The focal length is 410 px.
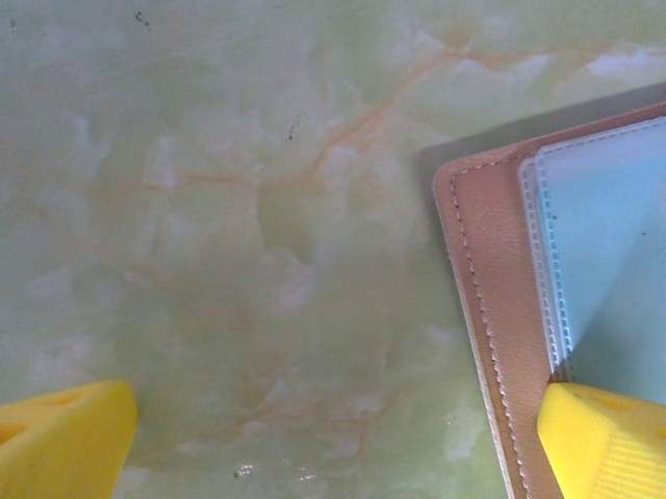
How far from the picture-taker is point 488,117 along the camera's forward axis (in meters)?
0.093

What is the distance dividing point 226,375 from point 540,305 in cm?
7.2

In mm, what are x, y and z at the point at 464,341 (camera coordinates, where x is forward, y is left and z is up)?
(95, -31, -22)

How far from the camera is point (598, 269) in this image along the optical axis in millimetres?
86

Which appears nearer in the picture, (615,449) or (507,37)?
(615,449)

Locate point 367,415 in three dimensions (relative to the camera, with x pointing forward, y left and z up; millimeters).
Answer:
(96, -8, -39)

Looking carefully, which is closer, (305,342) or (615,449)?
(615,449)

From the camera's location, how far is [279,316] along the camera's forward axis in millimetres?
95

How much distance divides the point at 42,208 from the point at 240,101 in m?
0.052

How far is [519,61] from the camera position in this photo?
9.2 cm

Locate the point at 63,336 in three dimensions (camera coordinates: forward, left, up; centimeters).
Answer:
(9.5, 6.3, -2.0)

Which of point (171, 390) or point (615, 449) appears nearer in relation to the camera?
point (615, 449)

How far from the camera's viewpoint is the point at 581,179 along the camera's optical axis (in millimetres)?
84

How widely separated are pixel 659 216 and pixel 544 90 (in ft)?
0.119

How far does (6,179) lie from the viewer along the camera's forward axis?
94 mm

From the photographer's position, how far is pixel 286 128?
0.093 meters

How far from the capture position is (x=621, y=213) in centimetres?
8.5

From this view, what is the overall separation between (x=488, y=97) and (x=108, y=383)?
10.6 centimetres

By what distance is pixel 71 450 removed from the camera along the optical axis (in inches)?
2.87

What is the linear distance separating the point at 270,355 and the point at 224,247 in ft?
0.089

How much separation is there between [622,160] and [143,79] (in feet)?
0.346
